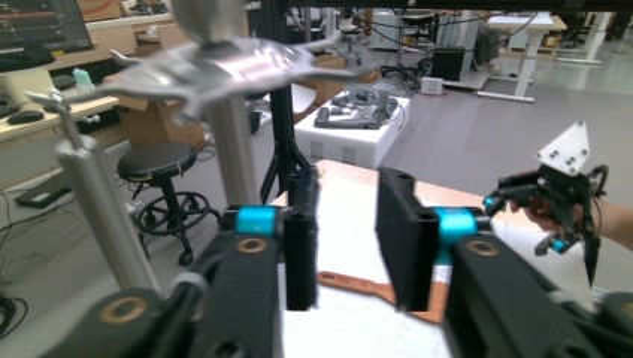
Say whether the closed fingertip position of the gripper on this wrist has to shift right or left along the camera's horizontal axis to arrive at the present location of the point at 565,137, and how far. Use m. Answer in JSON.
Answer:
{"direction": "right", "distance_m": 0.325}

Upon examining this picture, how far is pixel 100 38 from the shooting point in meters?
2.211

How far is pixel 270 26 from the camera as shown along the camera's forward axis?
1.360 metres

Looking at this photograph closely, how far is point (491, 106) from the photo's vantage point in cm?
299.1

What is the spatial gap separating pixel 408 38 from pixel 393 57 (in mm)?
561

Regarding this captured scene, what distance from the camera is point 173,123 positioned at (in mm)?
2111

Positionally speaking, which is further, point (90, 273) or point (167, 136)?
point (167, 136)

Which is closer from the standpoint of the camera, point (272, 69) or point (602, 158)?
point (272, 69)

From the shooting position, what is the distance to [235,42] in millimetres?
141

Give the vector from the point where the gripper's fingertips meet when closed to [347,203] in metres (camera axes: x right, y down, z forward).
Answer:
(0.056, 0.047, 0.595)

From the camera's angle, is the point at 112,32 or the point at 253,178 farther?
the point at 112,32

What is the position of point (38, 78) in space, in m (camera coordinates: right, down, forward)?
(-1.142, -0.412, 1.317)

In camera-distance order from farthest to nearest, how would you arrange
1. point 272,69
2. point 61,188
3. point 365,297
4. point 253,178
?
point 61,188, point 365,297, point 253,178, point 272,69

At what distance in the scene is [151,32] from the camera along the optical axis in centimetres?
239.1

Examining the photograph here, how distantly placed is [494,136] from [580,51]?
3.761 metres

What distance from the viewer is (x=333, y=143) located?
207.4 cm

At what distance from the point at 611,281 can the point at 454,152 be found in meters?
1.104

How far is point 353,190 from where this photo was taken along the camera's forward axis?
0.753m

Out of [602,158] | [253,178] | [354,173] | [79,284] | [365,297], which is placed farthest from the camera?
[602,158]

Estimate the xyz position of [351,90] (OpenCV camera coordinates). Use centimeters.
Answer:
(30.6, -78.3, 286.5)

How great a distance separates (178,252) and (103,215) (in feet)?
4.870

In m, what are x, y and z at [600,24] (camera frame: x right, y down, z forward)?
(3.910, -2.126, 4.440)

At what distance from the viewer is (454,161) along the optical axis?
212.1cm

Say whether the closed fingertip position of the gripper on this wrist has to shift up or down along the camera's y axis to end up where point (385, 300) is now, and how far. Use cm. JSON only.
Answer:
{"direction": "down", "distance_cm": 17.8}

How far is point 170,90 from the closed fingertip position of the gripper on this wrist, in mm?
74

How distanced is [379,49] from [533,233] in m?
5.037

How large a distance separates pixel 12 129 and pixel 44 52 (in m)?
0.414
